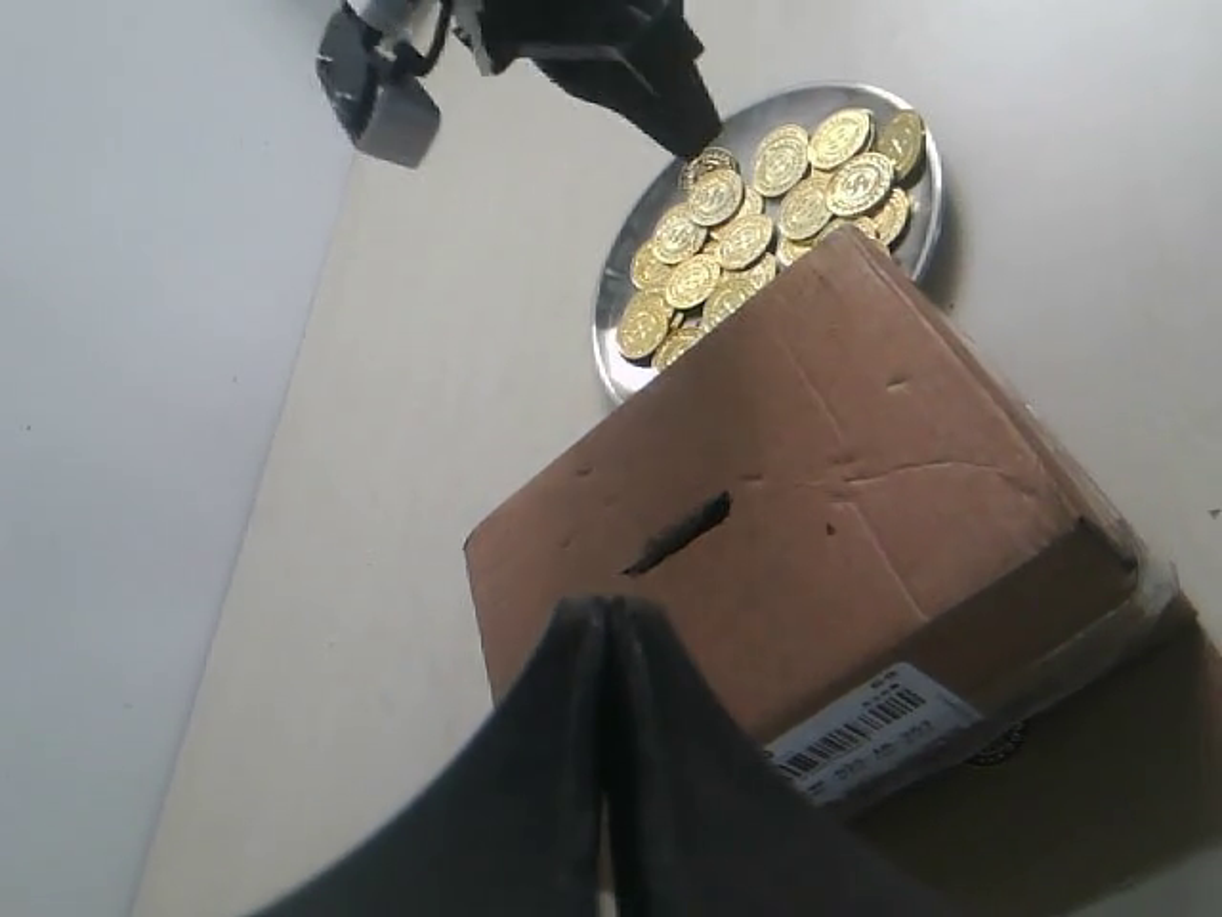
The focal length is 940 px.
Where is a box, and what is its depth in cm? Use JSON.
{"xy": [884, 568], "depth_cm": 25.5}
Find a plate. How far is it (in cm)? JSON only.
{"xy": [804, 106], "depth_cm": 49.1}
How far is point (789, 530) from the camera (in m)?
0.28
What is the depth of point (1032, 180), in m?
0.40
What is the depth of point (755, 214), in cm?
48.4
